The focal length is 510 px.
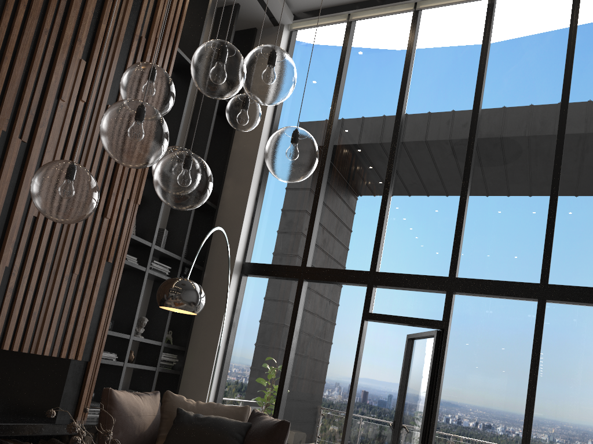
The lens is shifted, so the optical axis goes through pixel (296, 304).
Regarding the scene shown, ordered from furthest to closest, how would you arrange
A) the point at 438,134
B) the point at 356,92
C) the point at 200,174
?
the point at 356,92
the point at 438,134
the point at 200,174

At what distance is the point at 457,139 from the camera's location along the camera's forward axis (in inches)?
221

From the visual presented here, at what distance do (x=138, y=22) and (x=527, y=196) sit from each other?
13.8ft

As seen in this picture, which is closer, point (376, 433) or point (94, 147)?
point (94, 147)

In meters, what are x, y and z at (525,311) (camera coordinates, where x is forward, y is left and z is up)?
(4.95, -2.24, -0.07)

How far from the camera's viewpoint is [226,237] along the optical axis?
176 inches

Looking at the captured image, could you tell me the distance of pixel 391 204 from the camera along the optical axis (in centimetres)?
580

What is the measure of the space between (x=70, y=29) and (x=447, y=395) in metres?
4.74

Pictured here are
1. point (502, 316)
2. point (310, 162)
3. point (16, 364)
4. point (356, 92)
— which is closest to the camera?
point (310, 162)

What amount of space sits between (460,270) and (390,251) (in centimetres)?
79

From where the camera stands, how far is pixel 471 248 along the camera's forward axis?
5305 mm

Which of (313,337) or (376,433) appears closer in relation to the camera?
(313,337)

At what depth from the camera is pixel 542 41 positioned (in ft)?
17.9

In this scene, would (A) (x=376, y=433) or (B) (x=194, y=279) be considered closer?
(B) (x=194, y=279)

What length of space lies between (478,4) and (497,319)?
12.2ft

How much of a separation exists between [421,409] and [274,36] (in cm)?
515

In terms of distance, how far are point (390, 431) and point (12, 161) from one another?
7979mm

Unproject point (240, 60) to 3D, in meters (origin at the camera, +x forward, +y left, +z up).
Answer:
(1.67, 0.19, 0.80)

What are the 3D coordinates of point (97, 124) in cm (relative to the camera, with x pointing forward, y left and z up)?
(452, 178, 161)

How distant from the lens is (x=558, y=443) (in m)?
4.60

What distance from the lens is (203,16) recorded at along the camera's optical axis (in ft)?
19.5

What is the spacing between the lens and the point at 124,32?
4.69 metres

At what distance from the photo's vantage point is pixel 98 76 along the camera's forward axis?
4.48 meters
